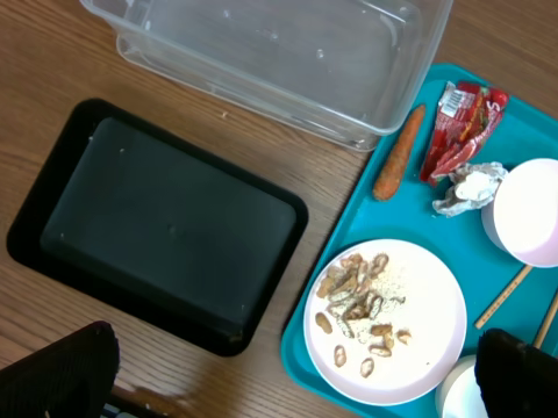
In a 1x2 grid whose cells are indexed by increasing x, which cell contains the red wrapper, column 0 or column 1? column 1
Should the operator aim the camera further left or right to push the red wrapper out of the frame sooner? left
